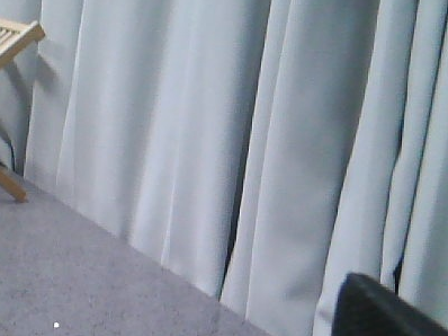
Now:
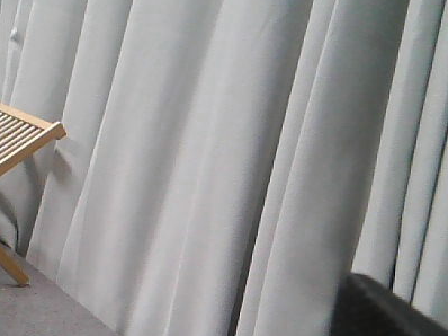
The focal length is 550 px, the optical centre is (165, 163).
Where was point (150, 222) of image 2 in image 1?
[143, 121]
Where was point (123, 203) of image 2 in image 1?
[112, 104]
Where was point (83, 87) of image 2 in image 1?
out of view
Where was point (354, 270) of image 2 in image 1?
[358, 139]
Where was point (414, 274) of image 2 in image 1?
[424, 134]
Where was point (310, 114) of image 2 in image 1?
out of view
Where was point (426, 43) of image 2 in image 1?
out of view
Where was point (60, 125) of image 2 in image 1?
[38, 26]
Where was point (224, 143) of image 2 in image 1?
[212, 22]
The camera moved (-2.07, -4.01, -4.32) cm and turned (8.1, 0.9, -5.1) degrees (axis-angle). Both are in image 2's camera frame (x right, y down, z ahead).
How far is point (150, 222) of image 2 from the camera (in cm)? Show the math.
Match in image 1: (143, 121)
Lens distortion: small
With the camera's turn undone = (143, 121) rotated by (-8.1, -0.9, 5.1) degrees = (135, 197)
Shift in y = 197 - 222 = -25 px
Pixels from centre = 197 - 163 = 34 px
Depth = (focal length × move down - pixels from centre × move ahead) / shift = (550 × (-4.01) - 34 × (-4.32)) / (-25) = (-2205.5 - (-146.88)) / (-25) = -2058.62 / (-25) = 82.3 cm
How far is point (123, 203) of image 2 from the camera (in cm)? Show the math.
Match in image 1: (112, 104)
Lens distortion: small
With the camera's turn undone = (112, 104) rotated by (-8.1, -0.9, 5.1) degrees = (106, 177)
Shift in y = 177 - 203 = -26 px
Pixels from centre = 177 - 163 = 14 px
Depth = (focal length × move down - pixels from centre × move ahead) / shift = (550 × (-4.01) - 14 × (-4.32)) / (-26) = (-2205.5 - (-60.48)) / (-26) = -2145.02 / (-26) = 82.5 cm
